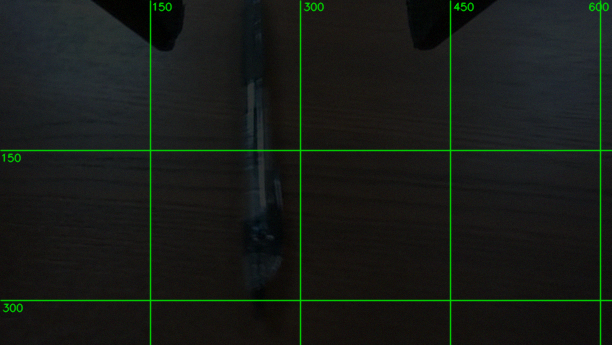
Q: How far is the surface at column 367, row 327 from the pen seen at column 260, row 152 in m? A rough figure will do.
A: That's roughly 0.07 metres.
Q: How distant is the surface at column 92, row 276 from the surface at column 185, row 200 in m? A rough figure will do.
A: That's roughly 0.04 metres.
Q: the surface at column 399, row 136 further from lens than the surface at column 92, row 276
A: Yep.
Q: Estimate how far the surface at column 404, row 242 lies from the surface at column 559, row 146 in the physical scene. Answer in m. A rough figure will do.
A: That's roughly 0.08 metres.
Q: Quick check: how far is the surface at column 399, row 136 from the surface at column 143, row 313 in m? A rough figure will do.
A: About 0.12 metres, straight-line.
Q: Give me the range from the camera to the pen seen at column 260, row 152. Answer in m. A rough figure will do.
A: Looks like 0.15 metres.
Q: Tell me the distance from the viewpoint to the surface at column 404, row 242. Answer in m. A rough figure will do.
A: 0.15 metres.
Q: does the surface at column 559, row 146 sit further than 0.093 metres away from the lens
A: Yep.
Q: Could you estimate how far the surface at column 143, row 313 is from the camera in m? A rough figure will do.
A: I'd estimate 0.14 metres.
